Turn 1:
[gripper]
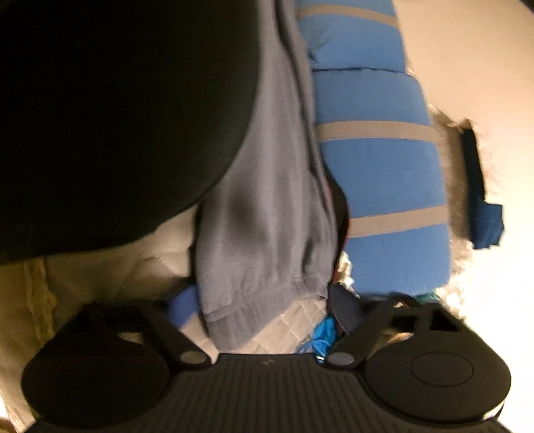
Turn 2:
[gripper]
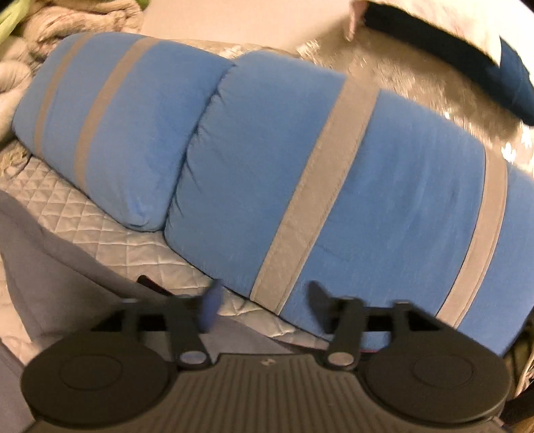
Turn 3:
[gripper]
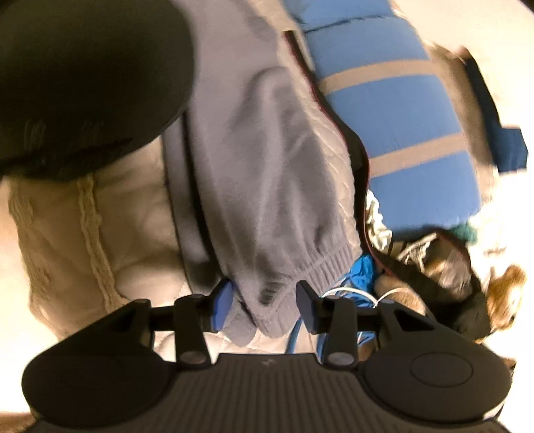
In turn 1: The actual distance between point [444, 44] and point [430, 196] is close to 900 mm.
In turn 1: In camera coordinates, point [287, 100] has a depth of 303 mm.
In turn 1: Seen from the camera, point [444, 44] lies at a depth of 740 mm.
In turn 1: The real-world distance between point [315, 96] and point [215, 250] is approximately 547 mm.
